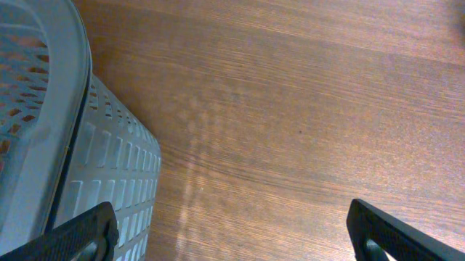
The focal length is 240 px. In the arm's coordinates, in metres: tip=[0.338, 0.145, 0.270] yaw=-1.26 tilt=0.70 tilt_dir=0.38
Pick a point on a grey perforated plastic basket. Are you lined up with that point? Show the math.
Grey perforated plastic basket: at (73, 145)
Going straight down, the gripper lands at: (242, 195)
Offset right in the image ≈ -0.084 m
Offset up in the image ≈ 0.031 m
Image right, in the arm's axes = (cos(yaw), sin(yaw)) = (cos(-1.26), sin(-1.26)) = (0.306, -0.952)
Image up, in the arm's axes = (-sin(yaw), cos(yaw)) = (0.952, 0.306)
Move = offset right · image right + offset up · image up = -0.084 · (0.306, -0.952) + 0.031 · (0.952, 0.306) = (0.004, 0.089) m
Goal = tip + move = (0.338, 0.145) + (0.004, 0.089) = (0.342, 0.234) m
Distance to move = √(0.004² + 0.089²) = 0.089 m
Lined up (within 0.02 m)? 0.089 ≥ 0.02, so no
